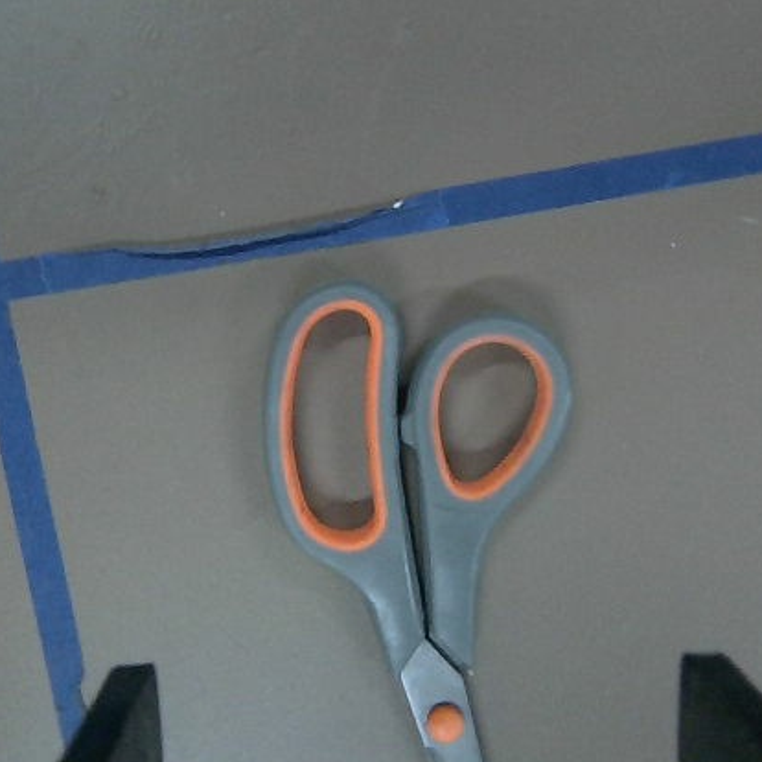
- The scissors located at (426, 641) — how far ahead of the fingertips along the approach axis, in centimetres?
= 6.1
